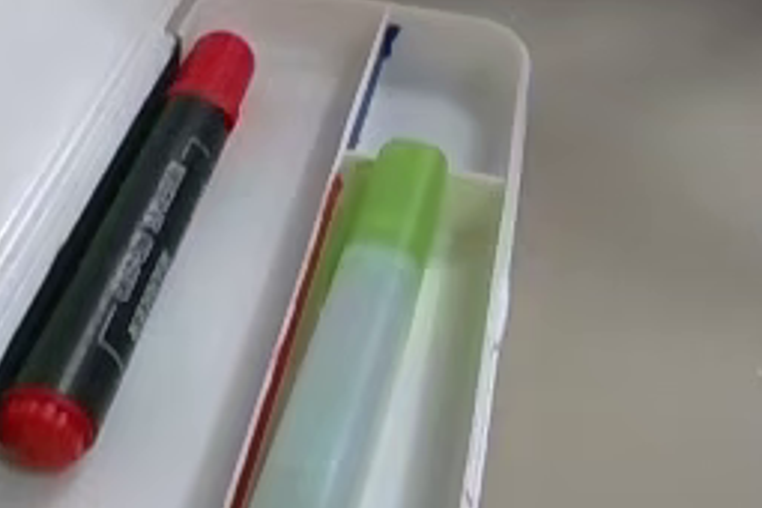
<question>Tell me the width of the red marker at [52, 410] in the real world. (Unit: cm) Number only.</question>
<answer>1.5</answer>
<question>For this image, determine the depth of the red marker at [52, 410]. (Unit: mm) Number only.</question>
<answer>204</answer>
